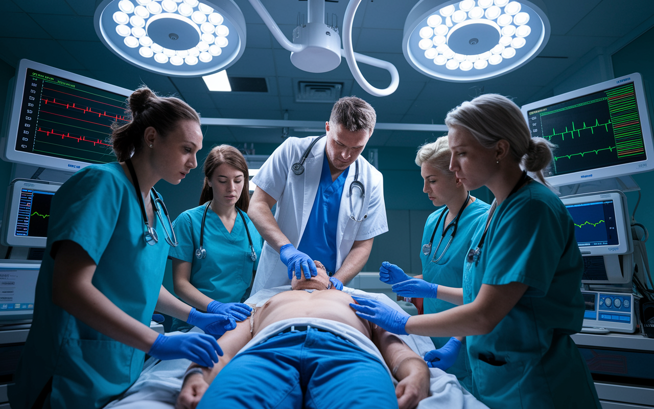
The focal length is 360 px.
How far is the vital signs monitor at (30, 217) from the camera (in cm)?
167.1
